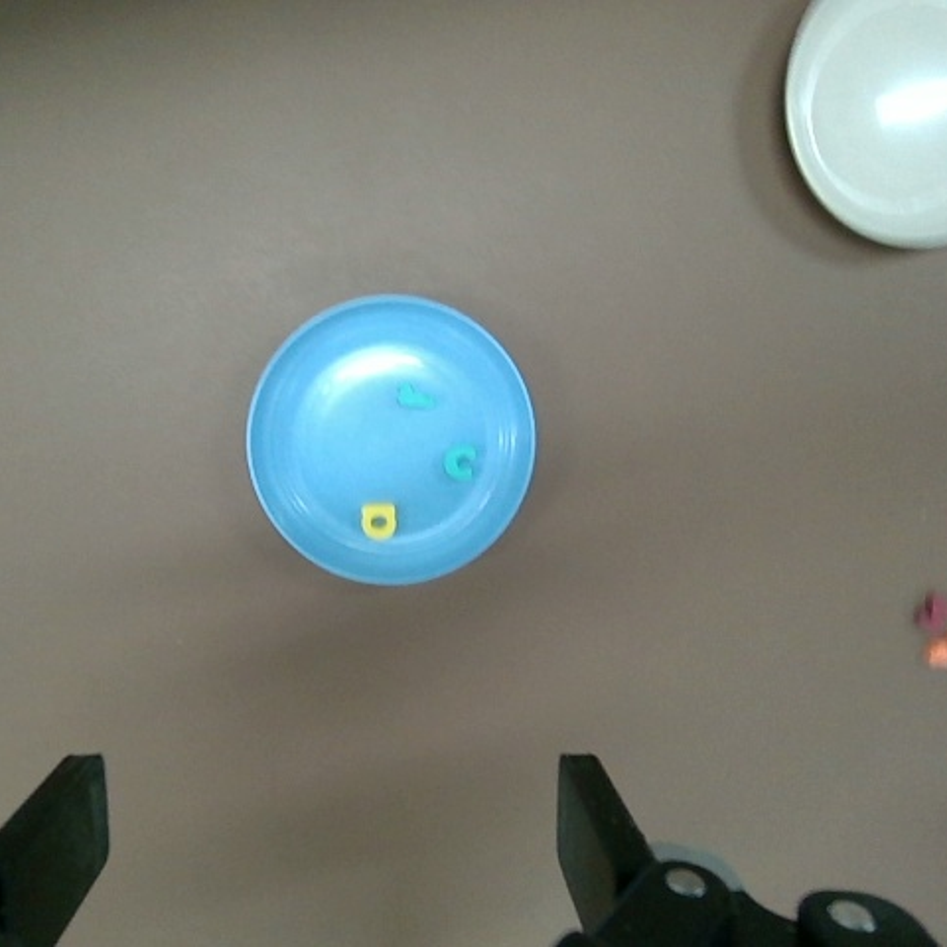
Lining up the fingers on the blue plate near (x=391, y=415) means moving them 0.6 inches right and 3.0 inches up.
The blue plate lies ahead of the gripper tips, along the gripper axis, by 15.1 inches.
